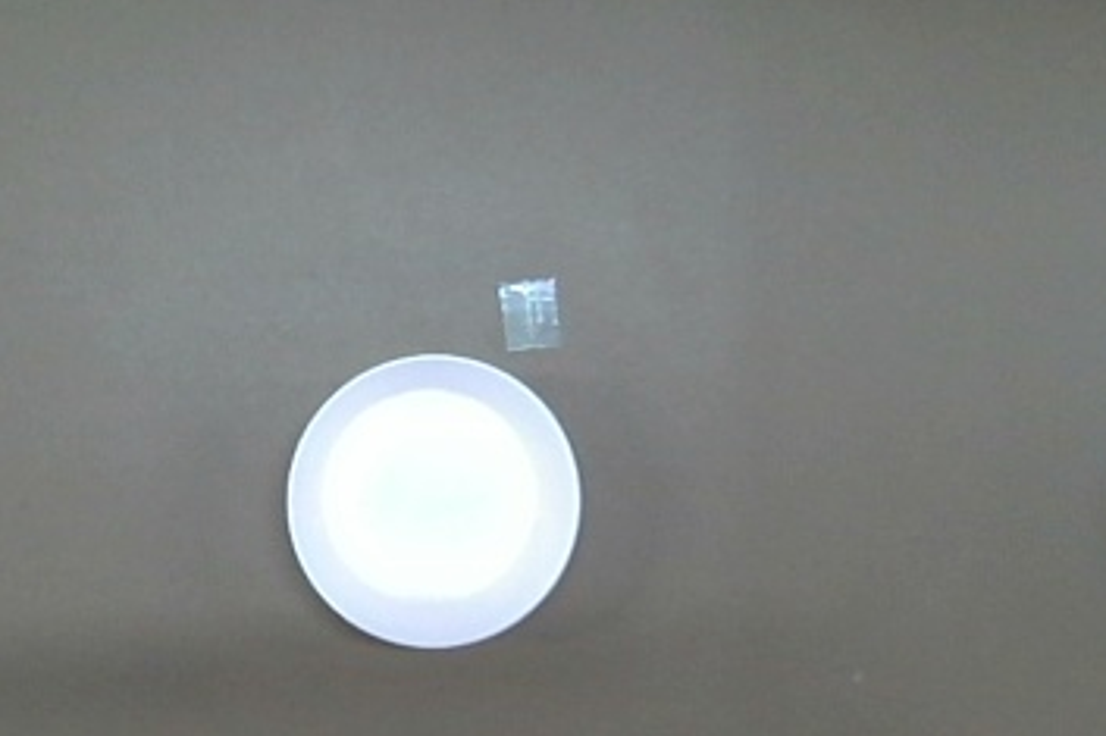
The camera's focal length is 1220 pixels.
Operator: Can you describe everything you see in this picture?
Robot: A round, pale white dish with a slightly lilac rim sits on a plain grey-brown surface. Just above it lies a small, shiny, clear piece that looks like a plastic packet or bit of film. The rest of the surface is essentially empty.
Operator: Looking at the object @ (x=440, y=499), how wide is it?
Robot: Approx. 5 inches.
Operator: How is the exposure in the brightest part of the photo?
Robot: Overexposed, washed out to white
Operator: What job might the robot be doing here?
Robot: Possibly putting the clear packet in the dish
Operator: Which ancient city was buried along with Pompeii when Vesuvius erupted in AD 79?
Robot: Herculaneum
